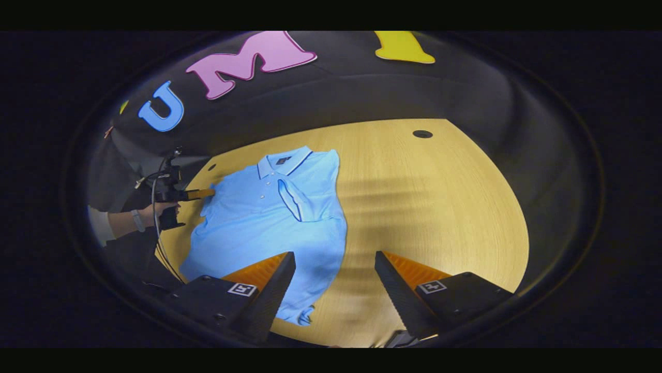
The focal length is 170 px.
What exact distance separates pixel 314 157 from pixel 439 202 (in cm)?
33.5

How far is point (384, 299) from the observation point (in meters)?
0.178

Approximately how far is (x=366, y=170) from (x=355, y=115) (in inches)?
12.25

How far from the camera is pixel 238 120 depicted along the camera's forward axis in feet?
1.679

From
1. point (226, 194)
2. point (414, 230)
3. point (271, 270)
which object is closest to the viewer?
point (271, 270)

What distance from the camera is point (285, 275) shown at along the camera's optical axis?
112 millimetres

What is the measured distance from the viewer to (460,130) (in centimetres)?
41.9

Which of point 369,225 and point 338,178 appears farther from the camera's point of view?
point 338,178

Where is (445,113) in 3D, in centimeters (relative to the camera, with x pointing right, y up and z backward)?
(45.8, 35.3, -48.0)

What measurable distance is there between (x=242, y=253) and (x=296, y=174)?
0.831 feet

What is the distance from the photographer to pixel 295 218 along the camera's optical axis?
31.5cm

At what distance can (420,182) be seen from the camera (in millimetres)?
313

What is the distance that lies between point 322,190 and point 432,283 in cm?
29.5

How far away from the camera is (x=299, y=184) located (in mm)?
379

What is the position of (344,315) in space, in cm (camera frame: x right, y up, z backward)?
(1.9, -20.4, -17.2)

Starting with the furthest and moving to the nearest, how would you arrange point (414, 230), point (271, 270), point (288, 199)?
1. point (288, 199)
2. point (414, 230)
3. point (271, 270)

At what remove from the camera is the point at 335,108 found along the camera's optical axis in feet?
1.681

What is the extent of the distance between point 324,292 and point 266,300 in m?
0.176

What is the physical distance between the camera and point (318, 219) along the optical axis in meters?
0.296

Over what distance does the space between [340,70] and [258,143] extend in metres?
0.482

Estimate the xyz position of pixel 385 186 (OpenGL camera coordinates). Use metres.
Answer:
(0.111, 0.009, -0.327)

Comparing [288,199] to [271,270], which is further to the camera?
[288,199]

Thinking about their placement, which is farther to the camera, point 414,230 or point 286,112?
point 286,112
